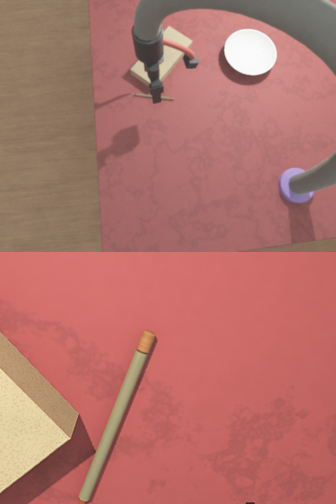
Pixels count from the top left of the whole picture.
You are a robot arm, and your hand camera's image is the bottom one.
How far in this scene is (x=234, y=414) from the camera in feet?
0.637

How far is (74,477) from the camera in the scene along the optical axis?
0.638ft

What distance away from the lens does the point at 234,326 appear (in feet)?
0.580

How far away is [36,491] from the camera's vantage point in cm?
19.4

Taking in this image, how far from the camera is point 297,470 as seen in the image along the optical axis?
0.212 meters

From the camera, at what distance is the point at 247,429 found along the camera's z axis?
19.9cm

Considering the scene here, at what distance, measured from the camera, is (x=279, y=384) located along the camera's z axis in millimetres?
191

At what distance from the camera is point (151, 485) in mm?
203

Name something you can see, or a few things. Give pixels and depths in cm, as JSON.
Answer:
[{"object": "pen", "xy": [117, 415], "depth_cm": 17.7}]
